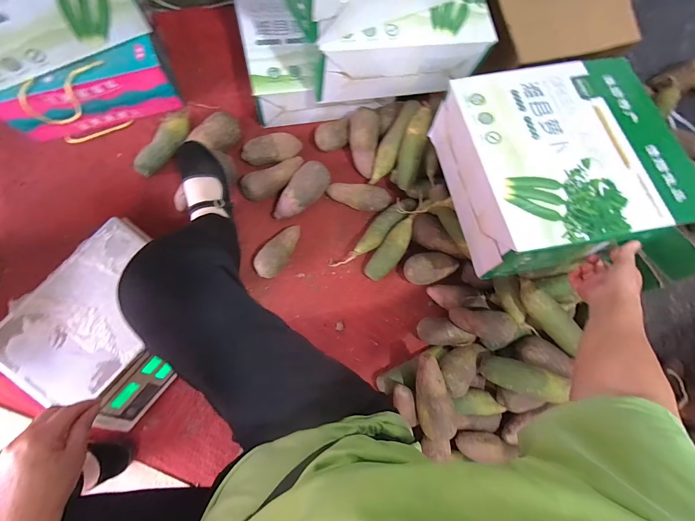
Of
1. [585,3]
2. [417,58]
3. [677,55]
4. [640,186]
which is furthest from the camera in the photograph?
[677,55]

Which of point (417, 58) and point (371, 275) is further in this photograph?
point (371, 275)

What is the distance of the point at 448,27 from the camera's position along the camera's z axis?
0.587 meters

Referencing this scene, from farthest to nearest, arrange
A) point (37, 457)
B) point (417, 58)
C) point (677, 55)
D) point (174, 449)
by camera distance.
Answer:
1. point (677, 55)
2. point (174, 449)
3. point (417, 58)
4. point (37, 457)

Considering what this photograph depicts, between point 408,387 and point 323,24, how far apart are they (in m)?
0.711

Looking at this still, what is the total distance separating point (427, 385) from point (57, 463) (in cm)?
55.8

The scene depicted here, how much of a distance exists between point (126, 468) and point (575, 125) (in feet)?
3.630

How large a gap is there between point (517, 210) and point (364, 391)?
0.371 meters

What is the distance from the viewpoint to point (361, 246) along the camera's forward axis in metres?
0.735

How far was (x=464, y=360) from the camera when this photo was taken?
0.680 metres

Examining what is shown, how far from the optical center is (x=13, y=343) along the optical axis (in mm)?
571

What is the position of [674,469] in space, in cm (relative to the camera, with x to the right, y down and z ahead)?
(23.0, 14.7, 21.6)

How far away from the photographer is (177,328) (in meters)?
0.335

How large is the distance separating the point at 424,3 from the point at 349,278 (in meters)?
0.584

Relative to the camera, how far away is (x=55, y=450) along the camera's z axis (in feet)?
1.048

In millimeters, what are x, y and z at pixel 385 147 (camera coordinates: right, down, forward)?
(92, -278, 750)

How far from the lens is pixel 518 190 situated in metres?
0.500

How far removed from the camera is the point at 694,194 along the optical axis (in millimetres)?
513

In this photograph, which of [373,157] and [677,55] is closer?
[373,157]

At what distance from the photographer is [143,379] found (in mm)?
639

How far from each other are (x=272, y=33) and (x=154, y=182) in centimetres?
43.4

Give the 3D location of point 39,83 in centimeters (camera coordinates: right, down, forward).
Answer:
(-60.4, -34.8, 60.1)

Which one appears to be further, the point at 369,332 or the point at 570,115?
the point at 369,332
